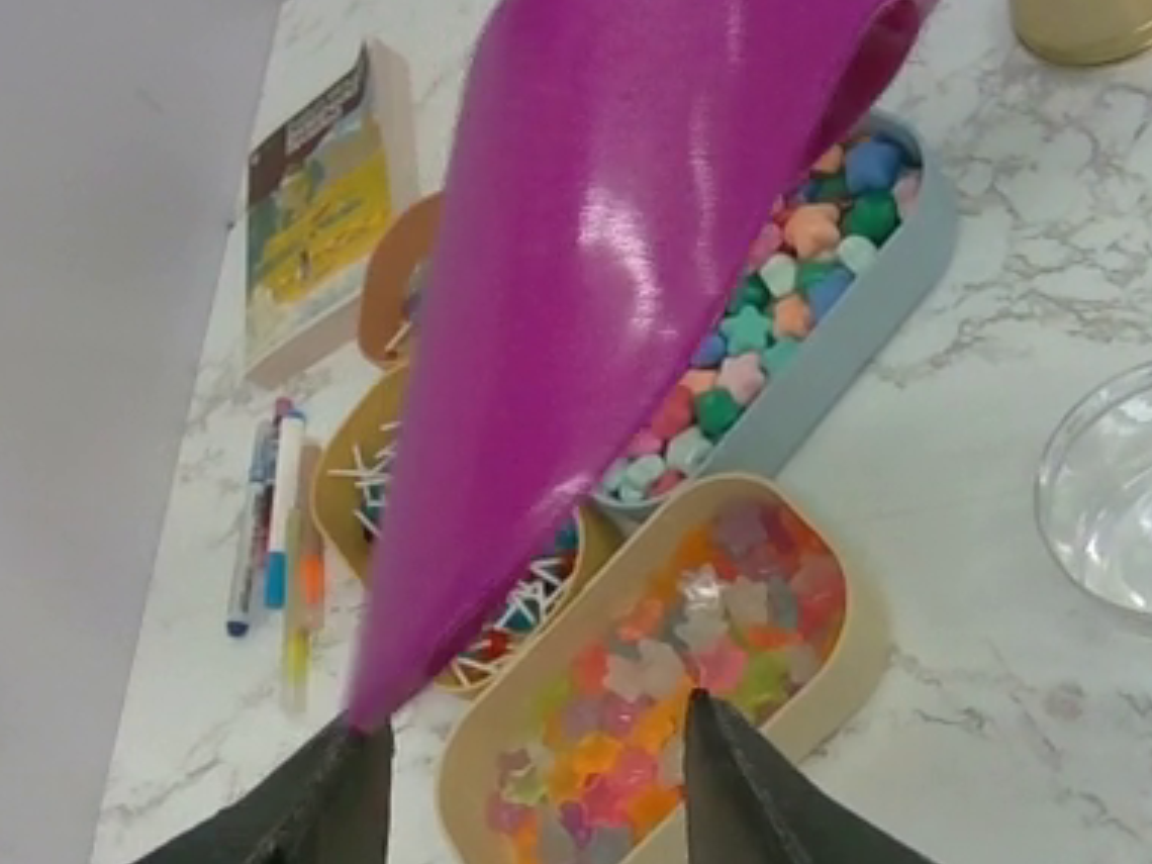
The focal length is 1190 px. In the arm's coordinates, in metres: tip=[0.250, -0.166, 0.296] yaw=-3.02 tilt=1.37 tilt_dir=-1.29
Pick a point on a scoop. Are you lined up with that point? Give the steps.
Scoop: pixel (689, 46)
Going straight down, the gripper lands at: (535, 731)
Offset right in the image: about 0.046 m
Offset up in the image: about 0.059 m
Image right, in the arm's axes = (cos(yaw), sin(yaw)) = (cos(-3.02), sin(-3.02)) = (-0.993, -0.121)
Image up, in the arm's axes = (-sin(yaw), cos(yaw)) = (0.121, -0.993)
Move = offset right * image right + offset up * image up = 0.046 * (-0.993, -0.121) + 0.059 * (0.121, -0.993) = (-0.039, -0.064) m
Goal = tip + move = (0.250, -0.166) + (-0.039, -0.064) = (0.211, -0.230) m
Length of the move = sqrt((-0.039)^2 + (-0.064)^2) = 0.075 m
Lined up (within 0.02 m)? 0.075 >= 0.02, so no
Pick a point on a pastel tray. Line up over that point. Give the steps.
Pastel tray: pixel (838, 692)
Going straight down, the gripper lands at: (535, 731)
Offset right in the image: about -0.077 m, ignoring height (the point only appears right of the landing spot because of the viewpoint)
Offset up in the image: about 0.095 m
Image right, in the arm's axes = (cos(yaw), sin(yaw)) = (cos(-3.02), sin(-3.02)) = (-0.993, -0.121)
Image up, in the arm's axes = (-sin(yaw), cos(yaw)) = (0.121, -0.993)
Move = offset right * image right + offset up * image up = -0.077 * (-0.993, -0.121) + 0.095 * (0.121, -0.993) = (0.088, -0.085) m
Goal = tip + move = (0.250, -0.166) + (0.088, -0.085) = (0.338, -0.251) m
Length of the move = sqrt(0.088^2 + (-0.085)^2) = 0.122 m
Already lined up (within 0.02 m)? 0.122 >= 0.02, so no
